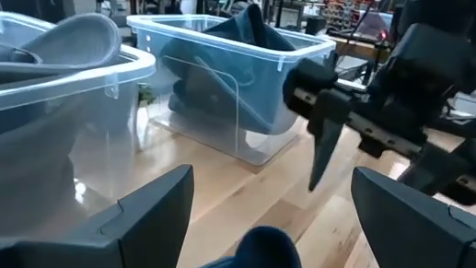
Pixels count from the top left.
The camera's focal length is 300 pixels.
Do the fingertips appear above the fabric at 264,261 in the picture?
Yes.

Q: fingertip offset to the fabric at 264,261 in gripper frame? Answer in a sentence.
The displacement from the fingertips to the fabric at 264,261 in the end-effector frame is 0.2 centimetres left, 8.5 centimetres down and 5.0 centimetres forward.

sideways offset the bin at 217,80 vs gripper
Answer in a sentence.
Compared with the fingertips, the bin at 217,80 sits off to the side by 5.3 centimetres left.

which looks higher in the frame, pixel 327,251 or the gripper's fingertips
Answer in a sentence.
The gripper's fingertips are higher in the frame.

